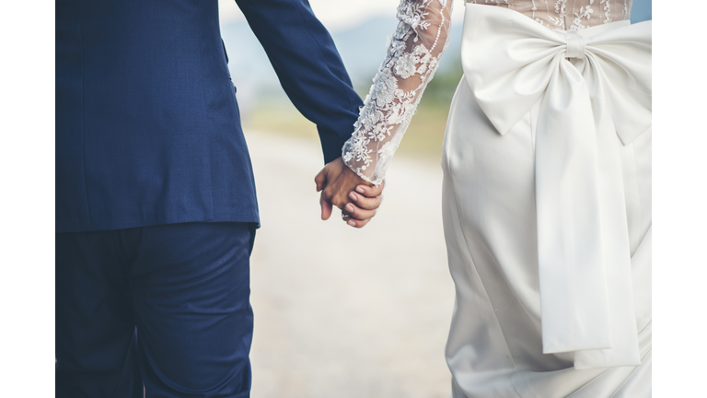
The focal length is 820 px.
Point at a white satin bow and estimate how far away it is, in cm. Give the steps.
Position in the image: (572, 164)
Opposite edges: (547, 29), (608, 366)
Size in pixels = sqrt((608 - 547)**2 + (366 - 29)**2) = 342 px
Physical size ~ 60.0 cm
Distance = focal length * physical size / size in pixels = 820 * 60.0 / 342 = 143.9 cm
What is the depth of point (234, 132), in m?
1.508
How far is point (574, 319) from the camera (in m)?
1.409
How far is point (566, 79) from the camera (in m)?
1.460
